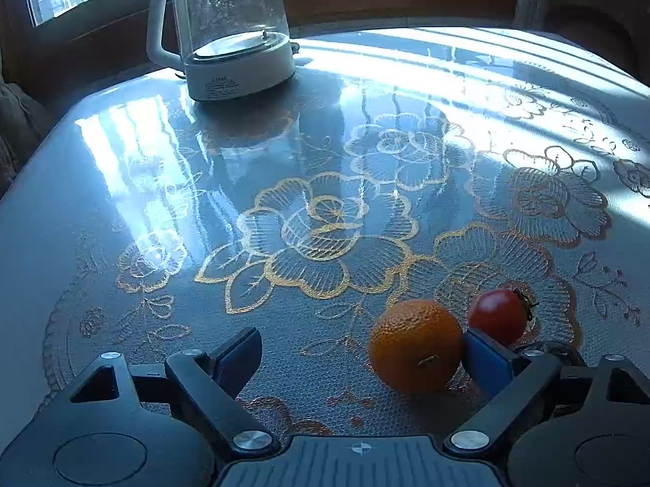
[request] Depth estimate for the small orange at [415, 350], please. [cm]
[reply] 13.6 cm.
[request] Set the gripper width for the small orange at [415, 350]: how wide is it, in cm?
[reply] 3.8 cm.
